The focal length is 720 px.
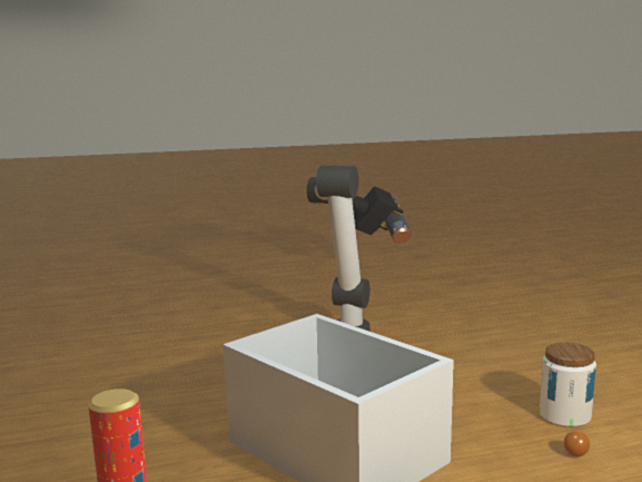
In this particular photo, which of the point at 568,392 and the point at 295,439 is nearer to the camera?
the point at 295,439

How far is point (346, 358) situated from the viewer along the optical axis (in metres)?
1.217

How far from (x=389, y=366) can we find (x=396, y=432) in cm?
16.3

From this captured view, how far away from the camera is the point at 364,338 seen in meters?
1.175

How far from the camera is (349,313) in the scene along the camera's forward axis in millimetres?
1586

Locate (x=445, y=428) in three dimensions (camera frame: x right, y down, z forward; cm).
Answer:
(18.8, 28.2, 107.4)

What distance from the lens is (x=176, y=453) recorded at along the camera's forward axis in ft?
3.771

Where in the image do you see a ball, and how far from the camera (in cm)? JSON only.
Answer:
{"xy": [576, 443], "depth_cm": 108.4}

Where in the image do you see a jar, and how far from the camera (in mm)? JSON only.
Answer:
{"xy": [568, 384], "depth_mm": 1170}

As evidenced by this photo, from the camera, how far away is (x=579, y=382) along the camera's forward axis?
3.829ft

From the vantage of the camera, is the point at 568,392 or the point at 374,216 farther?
the point at 374,216

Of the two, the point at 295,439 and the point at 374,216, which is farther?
the point at 374,216

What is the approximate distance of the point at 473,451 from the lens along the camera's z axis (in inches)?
44.37

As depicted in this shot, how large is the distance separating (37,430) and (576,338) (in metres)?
1.110

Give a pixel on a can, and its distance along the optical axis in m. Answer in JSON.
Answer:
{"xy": [398, 227], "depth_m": 1.874}

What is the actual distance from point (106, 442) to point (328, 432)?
0.319 metres

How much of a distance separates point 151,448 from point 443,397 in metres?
0.479

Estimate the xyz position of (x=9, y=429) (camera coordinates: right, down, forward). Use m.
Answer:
(-0.532, 0.322, 1.247)

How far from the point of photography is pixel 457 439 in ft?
3.826

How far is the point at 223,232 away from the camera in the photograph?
106.51 inches
